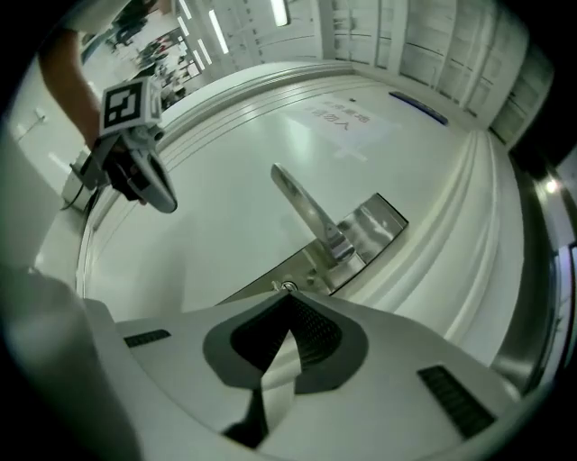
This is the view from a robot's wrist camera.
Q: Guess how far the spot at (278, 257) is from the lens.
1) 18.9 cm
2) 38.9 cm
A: 1) 18.9 cm
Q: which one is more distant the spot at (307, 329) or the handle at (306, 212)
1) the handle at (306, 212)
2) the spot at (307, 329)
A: 1) the handle at (306, 212)
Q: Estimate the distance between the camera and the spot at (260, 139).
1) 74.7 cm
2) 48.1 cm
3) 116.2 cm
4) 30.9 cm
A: 4) 30.9 cm
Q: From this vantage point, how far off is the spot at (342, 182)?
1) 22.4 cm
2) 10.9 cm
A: 1) 22.4 cm
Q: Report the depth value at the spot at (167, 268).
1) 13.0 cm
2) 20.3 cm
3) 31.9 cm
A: 2) 20.3 cm
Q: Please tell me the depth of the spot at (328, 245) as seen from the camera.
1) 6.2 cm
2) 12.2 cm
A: 2) 12.2 cm
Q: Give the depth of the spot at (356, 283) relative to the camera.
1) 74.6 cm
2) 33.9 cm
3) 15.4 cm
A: 3) 15.4 cm
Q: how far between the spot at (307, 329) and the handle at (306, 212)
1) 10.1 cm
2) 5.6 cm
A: 1) 10.1 cm
